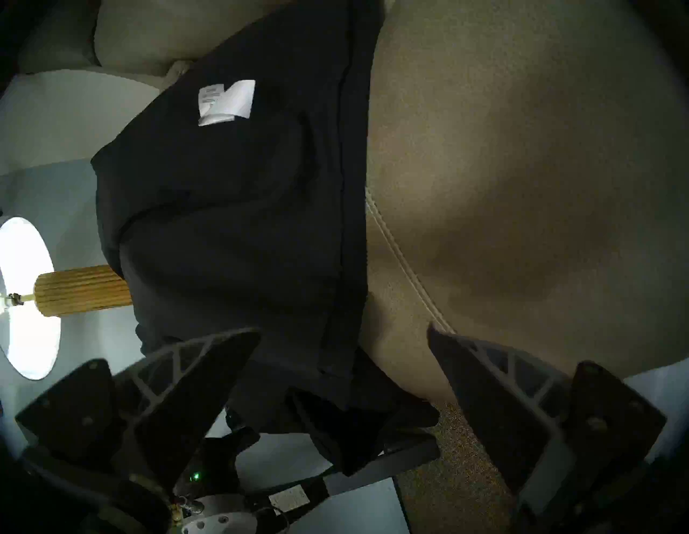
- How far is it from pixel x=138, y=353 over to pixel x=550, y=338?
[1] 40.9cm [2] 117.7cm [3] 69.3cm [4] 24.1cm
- [2]
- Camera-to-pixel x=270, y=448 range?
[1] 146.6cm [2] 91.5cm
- [2]
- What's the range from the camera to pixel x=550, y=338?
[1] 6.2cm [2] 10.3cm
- [2]
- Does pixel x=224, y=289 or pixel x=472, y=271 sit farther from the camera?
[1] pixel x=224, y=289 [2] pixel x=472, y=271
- [1]
